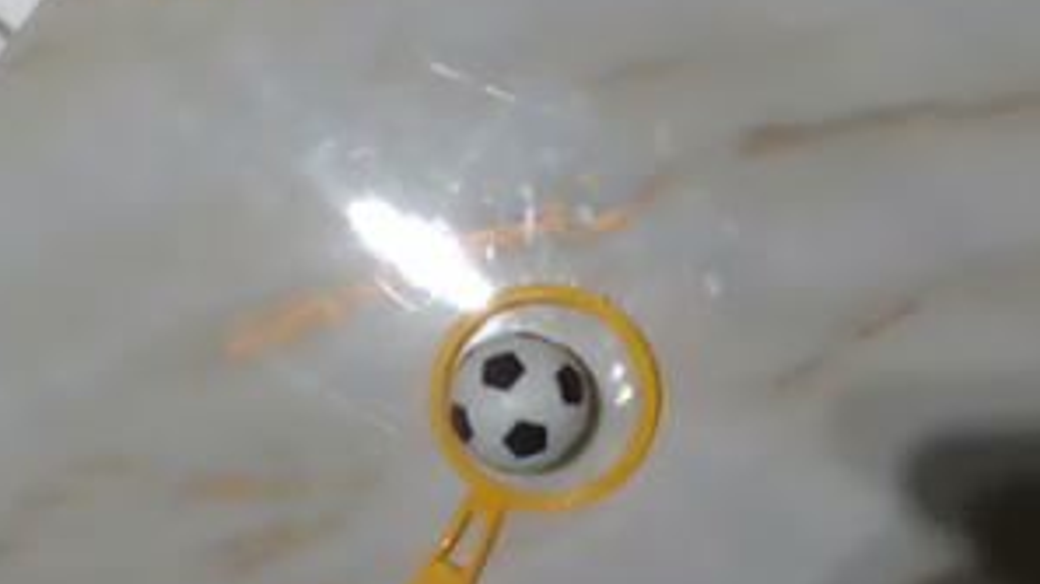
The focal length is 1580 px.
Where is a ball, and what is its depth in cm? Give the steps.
Pixel: (534, 400)
Edges: (457, 358), (582, 447)
Size in the image = √((582 - 457)² + (447 - 358)²) = 153 px
Actual size ≈ 3.8 cm
Depth = focal length · actual size / size in the image = 1580 · 3.8 / 153 = 39.2 cm
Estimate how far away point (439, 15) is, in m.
0.412
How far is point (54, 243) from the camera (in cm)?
41.9
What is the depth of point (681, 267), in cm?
41.2
